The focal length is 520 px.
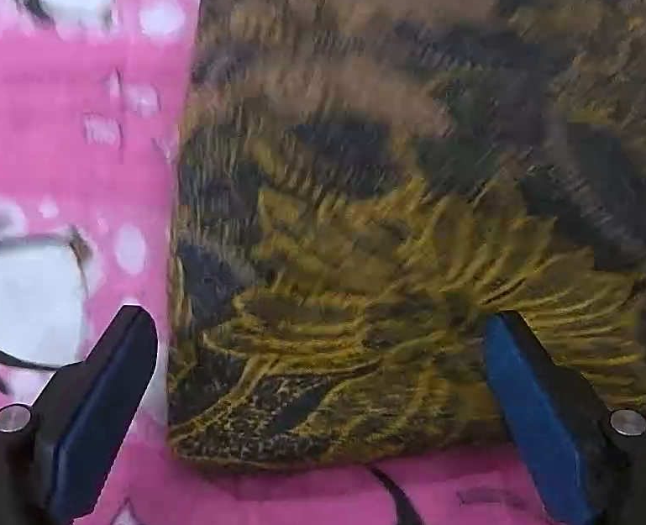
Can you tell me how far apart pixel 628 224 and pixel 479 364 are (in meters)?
0.065

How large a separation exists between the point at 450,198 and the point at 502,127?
0.029 m

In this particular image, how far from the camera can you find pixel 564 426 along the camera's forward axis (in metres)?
0.076

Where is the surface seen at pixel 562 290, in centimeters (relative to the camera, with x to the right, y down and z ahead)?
(6.5, 0.9, 13.2)

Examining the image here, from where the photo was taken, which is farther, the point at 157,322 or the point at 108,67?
the point at 108,67

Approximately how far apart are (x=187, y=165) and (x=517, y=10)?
132mm

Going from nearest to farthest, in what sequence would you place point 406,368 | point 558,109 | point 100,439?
point 100,439 → point 406,368 → point 558,109

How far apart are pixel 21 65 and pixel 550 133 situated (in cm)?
18.1

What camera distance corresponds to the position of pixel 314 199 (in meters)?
0.128

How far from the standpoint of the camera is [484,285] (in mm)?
130

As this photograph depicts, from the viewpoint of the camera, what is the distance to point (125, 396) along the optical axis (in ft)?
0.311

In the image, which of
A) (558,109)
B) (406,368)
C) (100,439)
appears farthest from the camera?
(558,109)

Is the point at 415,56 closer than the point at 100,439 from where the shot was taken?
No

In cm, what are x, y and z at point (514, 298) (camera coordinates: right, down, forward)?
(5.0, 1.0, 13.0)

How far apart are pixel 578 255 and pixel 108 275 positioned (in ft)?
0.430

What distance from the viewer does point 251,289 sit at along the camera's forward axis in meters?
0.121

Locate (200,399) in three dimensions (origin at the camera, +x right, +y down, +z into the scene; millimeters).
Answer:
(-28, 32, 114)

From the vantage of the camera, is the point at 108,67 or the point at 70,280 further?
the point at 108,67

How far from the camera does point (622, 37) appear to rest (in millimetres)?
169

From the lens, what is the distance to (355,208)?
0.129 metres

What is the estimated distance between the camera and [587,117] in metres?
0.146

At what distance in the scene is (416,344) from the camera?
0.124 metres
